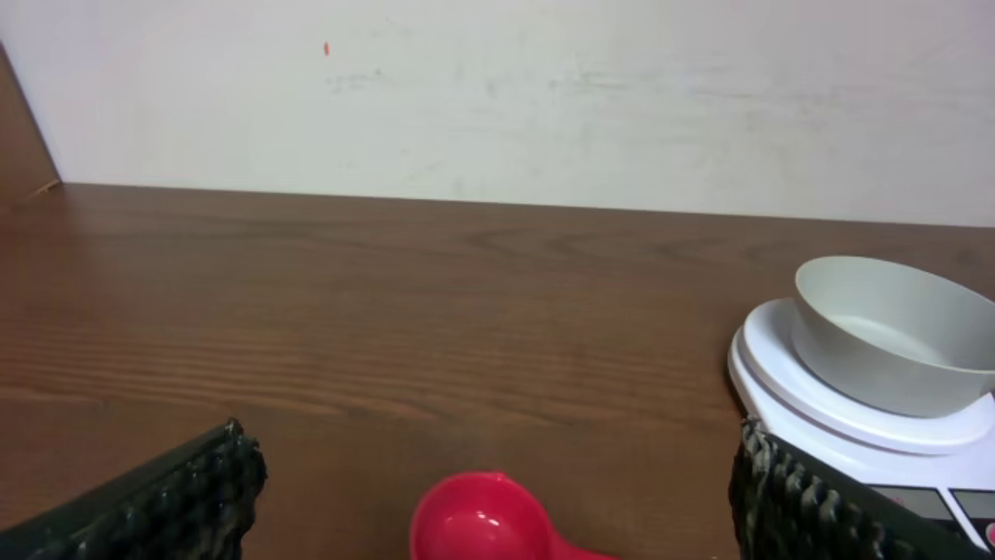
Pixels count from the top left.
How far is the pale bowl at (893, 333) beyond where the jaws currently end, along the gripper axis?
Answer:
8.8 in
How far is the red scoop at (485, 526) beyond where the jaws currently end, along the gripper axis?
Answer:
3.8 in
Do we move right or left to line up with the pale bowl at (893, 333)?
Answer:
right
The red scoop at (485, 526): lateral and vertical shift needed to align the TCP?
Answer:
0.3 in to the left and 5.6 in down
